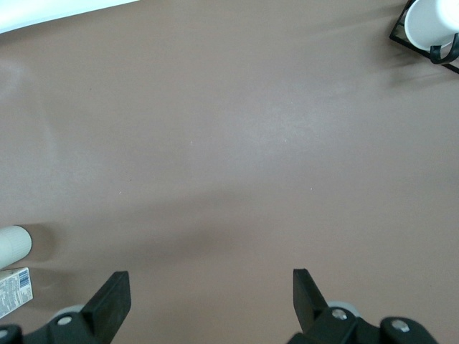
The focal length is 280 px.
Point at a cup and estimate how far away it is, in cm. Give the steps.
Location: (13, 244)
Edges: (16, 226), (16, 261)
Span in the image = 261 - 226 = 35 px
Actual span ≈ 7.4 cm
Distance from the camera = focal length * actual span / span in the image = 280 * 7.4 / 35 = 59.2 cm
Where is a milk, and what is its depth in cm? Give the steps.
Location: (14, 291)
Edges: (16, 269), (16, 309)
Span in the image = 309 - 269 = 40 px
Actual span ≈ 7.9 cm
Distance from the camera = focal length * actual span / span in the image = 280 * 7.9 / 40 = 55.3 cm
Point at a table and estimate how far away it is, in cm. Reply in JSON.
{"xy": [210, 280], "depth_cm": 59.3}
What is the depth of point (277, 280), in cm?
58.6
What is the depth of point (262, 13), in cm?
55.4
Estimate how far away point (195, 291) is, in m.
0.60
